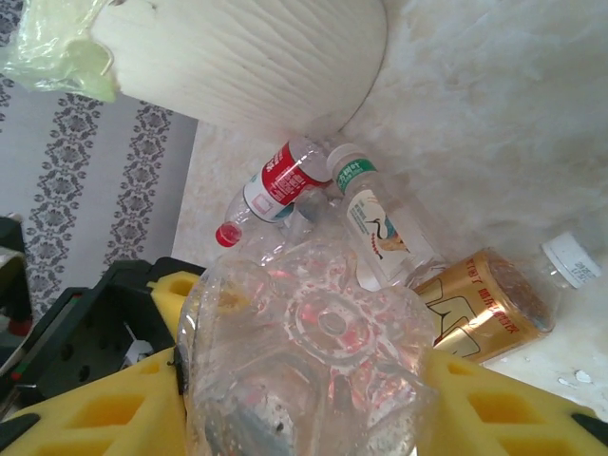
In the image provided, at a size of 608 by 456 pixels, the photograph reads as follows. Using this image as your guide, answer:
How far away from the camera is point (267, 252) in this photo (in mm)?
483

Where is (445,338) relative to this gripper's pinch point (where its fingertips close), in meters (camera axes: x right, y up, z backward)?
(0.089, -0.032, -0.143)

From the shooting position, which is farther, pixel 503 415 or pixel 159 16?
pixel 159 16

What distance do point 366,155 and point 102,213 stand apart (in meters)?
0.576

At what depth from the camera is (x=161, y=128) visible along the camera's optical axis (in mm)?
789

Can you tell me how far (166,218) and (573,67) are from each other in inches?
28.84

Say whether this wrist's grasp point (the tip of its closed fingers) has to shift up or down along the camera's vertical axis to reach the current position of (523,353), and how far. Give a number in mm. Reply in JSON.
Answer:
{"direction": "down", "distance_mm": 49}

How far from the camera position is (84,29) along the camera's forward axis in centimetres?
26.9

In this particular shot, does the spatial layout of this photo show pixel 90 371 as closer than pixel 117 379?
No

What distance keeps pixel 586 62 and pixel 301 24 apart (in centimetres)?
22.4

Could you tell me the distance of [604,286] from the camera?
23.1cm

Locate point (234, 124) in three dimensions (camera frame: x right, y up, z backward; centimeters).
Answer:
(-7.8, 12.0, -41.7)

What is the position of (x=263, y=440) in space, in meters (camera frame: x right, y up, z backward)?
(-0.007, -0.037, -0.066)

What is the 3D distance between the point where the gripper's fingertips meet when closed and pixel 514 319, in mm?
173

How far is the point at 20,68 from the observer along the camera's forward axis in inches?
11.93

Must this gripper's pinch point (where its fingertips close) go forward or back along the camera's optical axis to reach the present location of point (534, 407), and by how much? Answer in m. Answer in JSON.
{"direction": "back", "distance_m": 0.028}

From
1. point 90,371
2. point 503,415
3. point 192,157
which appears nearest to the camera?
point 503,415

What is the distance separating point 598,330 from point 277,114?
32.7 centimetres

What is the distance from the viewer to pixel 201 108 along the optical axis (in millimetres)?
378

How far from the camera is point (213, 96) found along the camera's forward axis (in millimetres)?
355

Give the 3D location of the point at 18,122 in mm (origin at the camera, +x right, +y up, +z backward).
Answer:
(-488, 188, -631)

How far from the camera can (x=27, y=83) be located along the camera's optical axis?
1.087ft

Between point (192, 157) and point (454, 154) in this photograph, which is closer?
point (454, 154)

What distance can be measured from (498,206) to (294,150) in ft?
0.672

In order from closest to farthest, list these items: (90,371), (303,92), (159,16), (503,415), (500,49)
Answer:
(503,415)
(90,371)
(159,16)
(500,49)
(303,92)

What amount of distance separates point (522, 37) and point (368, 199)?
181 millimetres

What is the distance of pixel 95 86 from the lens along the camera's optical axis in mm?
335
